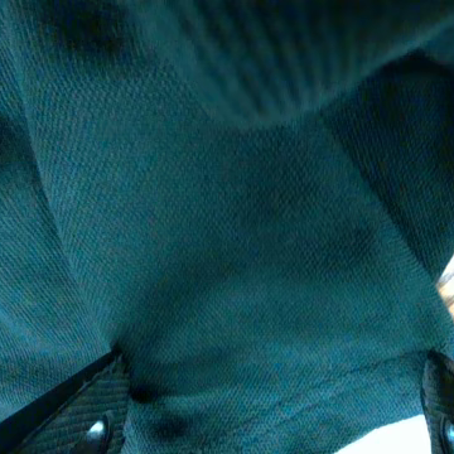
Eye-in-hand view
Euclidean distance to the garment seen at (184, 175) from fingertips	4.9 centimetres
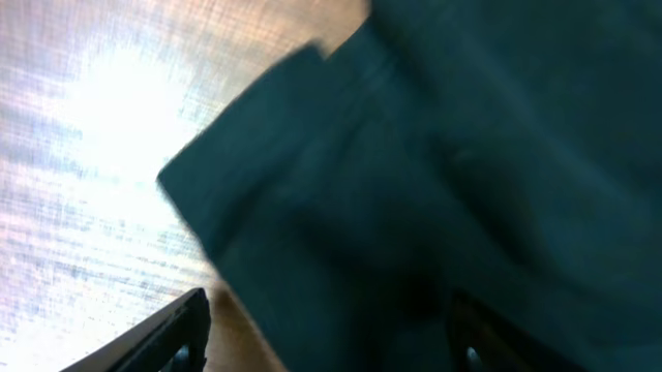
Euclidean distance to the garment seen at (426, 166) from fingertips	5.5 centimetres
